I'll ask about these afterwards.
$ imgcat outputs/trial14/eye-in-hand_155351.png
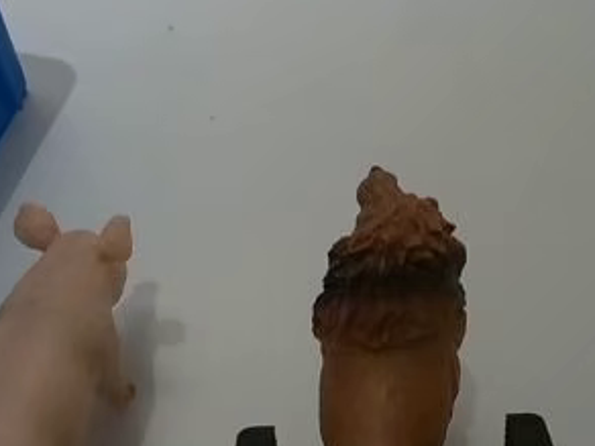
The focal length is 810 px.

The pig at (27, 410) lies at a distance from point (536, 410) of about 12.8 cm.
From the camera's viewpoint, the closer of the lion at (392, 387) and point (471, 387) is the lion at (392, 387).
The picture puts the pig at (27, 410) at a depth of 16.9 cm.
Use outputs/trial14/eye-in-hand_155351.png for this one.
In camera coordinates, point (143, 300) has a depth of 24.4 cm.
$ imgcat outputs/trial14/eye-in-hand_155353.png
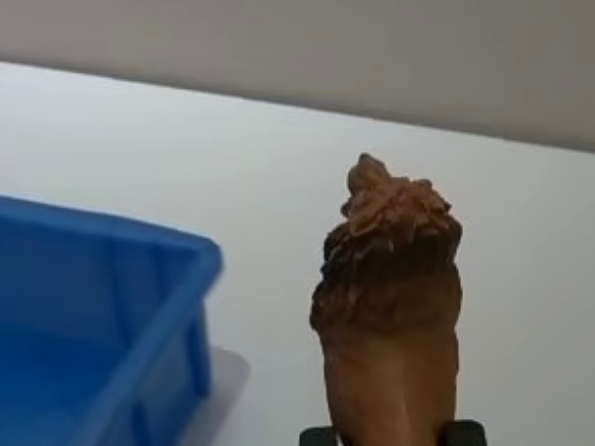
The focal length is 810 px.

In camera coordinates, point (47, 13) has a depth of 61.6 cm.
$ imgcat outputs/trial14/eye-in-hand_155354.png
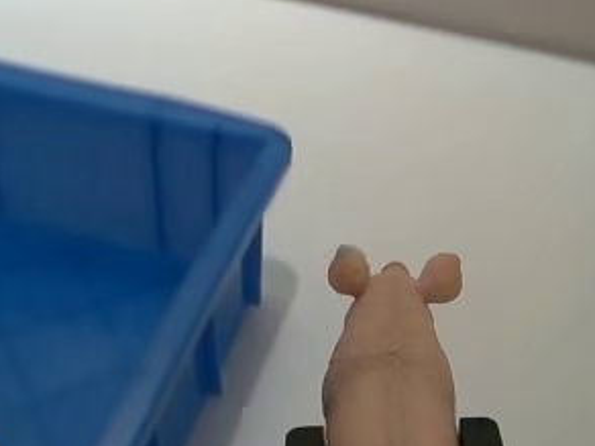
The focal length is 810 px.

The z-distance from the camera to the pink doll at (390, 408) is 15.9 cm.
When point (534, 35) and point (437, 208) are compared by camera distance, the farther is point (534, 35).
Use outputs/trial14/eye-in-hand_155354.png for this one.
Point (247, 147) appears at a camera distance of 29.3 cm.
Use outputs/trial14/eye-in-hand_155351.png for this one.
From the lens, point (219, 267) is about 25.0 cm away.
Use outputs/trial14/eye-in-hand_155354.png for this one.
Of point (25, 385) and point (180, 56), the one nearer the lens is point (25, 385).
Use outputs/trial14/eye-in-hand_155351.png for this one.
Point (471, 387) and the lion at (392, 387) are 6.3 cm apart.
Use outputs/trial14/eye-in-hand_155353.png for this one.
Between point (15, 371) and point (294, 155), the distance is 22.6 cm.
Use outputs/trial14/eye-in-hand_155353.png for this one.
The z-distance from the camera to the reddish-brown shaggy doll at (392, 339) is 16.8 cm.
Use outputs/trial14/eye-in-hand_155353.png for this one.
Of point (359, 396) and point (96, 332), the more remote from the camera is point (96, 332).
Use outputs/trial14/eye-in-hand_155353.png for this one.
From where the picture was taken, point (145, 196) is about 49.2 cm away.
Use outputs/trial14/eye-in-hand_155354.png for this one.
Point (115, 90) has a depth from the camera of 30.5 cm.
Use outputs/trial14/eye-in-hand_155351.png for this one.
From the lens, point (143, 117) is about 29.7 cm away.
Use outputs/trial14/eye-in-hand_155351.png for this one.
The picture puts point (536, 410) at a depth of 21.1 cm.
